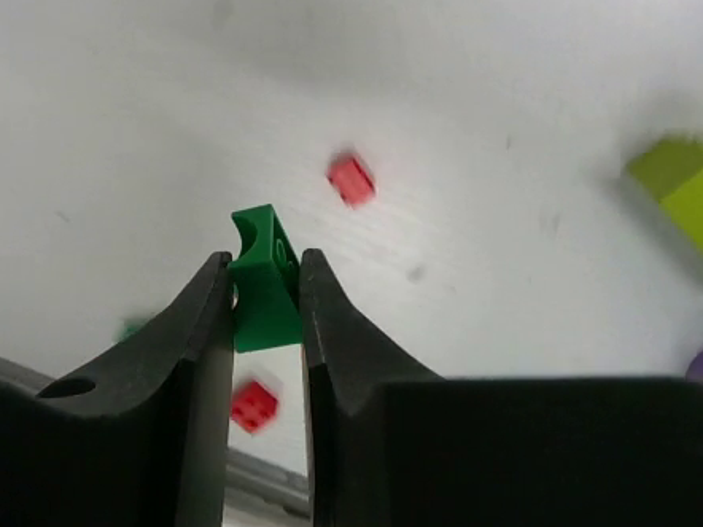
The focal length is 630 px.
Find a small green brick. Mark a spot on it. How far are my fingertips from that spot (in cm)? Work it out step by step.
Where the fingertips would meet: at (270, 264), depth ≈ 14.9 cm
Small green brick: at (266, 269), depth ≈ 14.2 cm
Forward = object depth - fingertip depth = 14.2 - 14.9 = -0.7 cm
Right of the fingertips ≈ -0.1 cm
Down from the fingertips ≈ 0.0 cm
Total distance = √(forward² + right² + down²) = √((-0.7)² + (-0.1)² + 0.0²) = 0.7 cm
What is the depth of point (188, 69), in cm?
22.0
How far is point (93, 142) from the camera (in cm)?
23.5
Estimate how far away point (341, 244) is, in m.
0.238
